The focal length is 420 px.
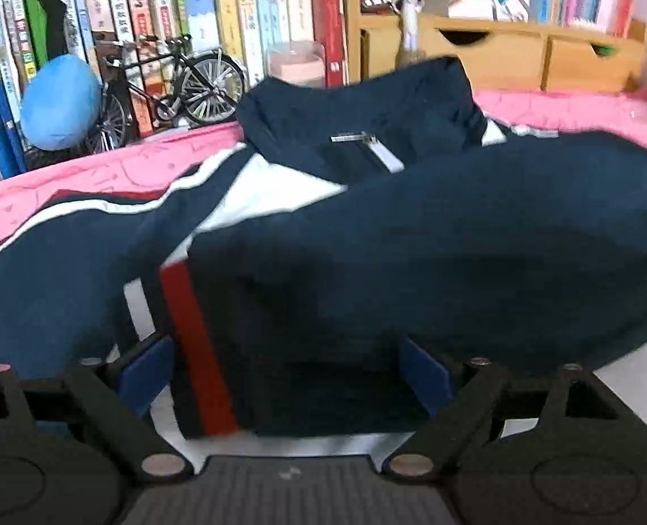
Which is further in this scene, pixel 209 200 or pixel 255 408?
pixel 209 200

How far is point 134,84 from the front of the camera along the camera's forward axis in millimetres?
319

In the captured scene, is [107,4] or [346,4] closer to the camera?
[107,4]

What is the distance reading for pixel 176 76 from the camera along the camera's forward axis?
0.334 m

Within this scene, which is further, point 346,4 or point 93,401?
point 346,4

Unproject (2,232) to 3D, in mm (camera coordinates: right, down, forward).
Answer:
(-229, -18, 239)

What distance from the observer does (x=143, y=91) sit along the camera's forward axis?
0.324m

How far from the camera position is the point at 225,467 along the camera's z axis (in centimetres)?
6.1

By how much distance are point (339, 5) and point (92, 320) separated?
31.6cm

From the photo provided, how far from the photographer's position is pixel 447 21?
35.1cm

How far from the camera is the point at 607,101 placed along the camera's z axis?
1.392 ft

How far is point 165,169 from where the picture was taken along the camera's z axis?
0.949ft

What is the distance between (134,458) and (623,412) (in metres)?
0.098

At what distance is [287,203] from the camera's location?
0.239m

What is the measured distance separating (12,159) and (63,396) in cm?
32.1

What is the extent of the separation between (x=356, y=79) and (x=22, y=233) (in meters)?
0.308

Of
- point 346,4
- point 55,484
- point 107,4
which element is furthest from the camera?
point 346,4

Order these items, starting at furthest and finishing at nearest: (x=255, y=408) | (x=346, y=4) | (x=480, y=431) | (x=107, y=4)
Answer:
(x=346, y=4) > (x=107, y=4) > (x=255, y=408) > (x=480, y=431)

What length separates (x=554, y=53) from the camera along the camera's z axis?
399 mm

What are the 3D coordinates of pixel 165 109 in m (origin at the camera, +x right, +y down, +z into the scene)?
(-0.140, -0.136, 0.342)

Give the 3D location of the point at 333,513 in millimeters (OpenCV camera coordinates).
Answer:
(2, 36, 52)

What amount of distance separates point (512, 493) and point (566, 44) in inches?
20.52

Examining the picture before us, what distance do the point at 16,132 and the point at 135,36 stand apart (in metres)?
0.134
